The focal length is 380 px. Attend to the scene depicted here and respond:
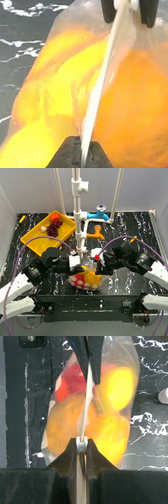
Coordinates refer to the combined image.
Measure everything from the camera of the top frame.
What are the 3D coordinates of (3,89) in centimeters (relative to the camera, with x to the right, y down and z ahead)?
(-8.7, 0.6, 40.7)

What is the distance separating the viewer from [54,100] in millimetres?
187

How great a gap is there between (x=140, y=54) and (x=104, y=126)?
39mm

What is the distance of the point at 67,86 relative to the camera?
184 mm

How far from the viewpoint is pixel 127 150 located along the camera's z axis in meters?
0.173

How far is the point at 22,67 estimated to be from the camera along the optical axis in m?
0.416

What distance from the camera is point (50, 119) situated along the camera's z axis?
0.185 m

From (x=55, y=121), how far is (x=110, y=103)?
30mm

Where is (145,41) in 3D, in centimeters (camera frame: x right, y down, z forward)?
(2.9, -2.0, 17.7)

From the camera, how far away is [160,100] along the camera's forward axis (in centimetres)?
17.7

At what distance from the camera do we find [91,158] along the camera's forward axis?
118 mm

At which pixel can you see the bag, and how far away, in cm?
(160, 95), 17.8 cm

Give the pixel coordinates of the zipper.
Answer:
[103, 77]

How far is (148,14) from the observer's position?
0.499 feet
